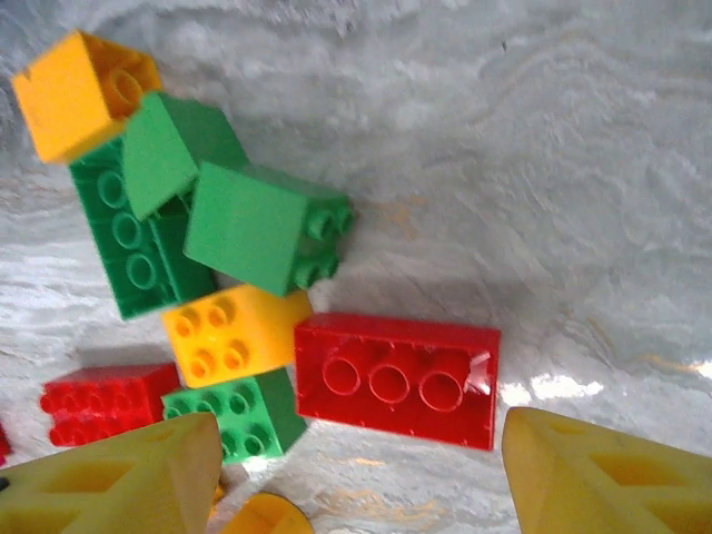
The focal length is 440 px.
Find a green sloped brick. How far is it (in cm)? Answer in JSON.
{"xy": [171, 134], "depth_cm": 13.4}
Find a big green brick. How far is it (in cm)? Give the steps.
Location: (260, 423)
Edge pixels: (226, 382), (243, 459)
Size in the image = √((243 - 226)² + (459 - 382)²) = 79 px
Actual size ≈ 3.0 cm
Distance from the camera = focal length · actual size / size in the image = 440 · 3.0 / 79 = 16.7 cm
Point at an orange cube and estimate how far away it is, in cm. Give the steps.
Location: (80, 91)
Edge pixels: (28, 122), (145, 54)
Size in the image = √((145 - 28)² + (122 - 54)²) = 135 px
Actual size ≈ 4.8 cm
Distance from the camera = focal length · actual size / size in the image = 440 · 4.8 / 135 = 15.6 cm
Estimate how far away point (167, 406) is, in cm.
17.0
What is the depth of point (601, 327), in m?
0.130
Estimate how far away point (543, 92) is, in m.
0.125
